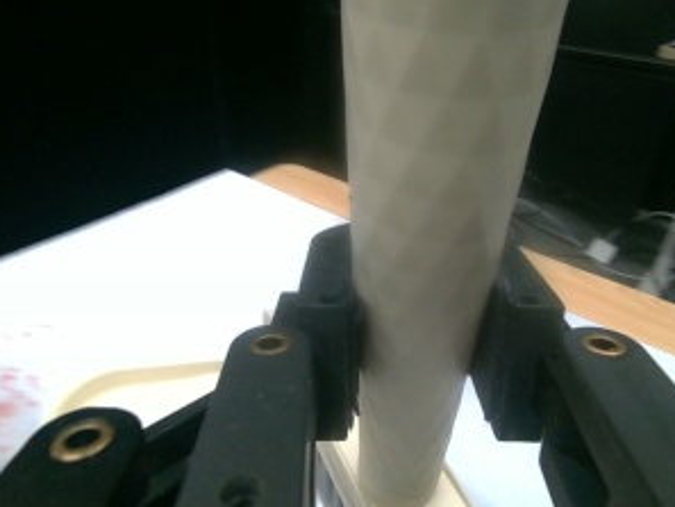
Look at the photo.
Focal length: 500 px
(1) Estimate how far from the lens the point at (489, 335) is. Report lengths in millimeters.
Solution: I'd say 82 mm.
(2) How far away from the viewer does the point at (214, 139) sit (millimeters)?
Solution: Estimated at 1364 mm.
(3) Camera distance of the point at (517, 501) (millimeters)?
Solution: Roughly 259 mm from the viewpoint.
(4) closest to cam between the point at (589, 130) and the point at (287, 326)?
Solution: The point at (287, 326) sits closer.
